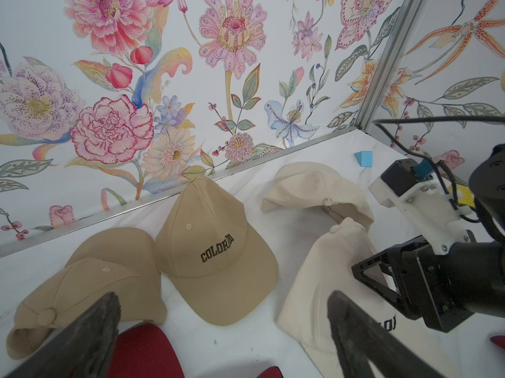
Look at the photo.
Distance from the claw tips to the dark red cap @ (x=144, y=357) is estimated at 25.6 centimeters.
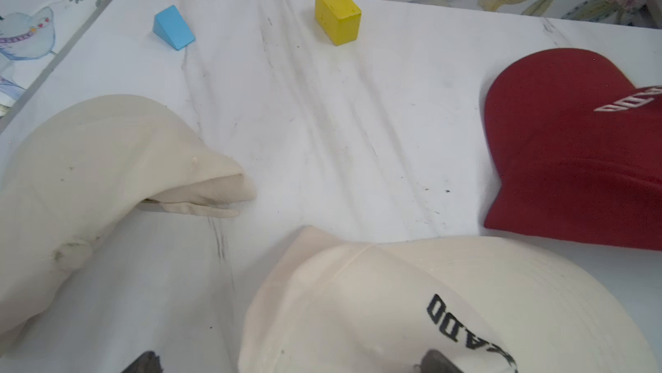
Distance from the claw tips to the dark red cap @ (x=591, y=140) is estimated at 24.6 centimeters.
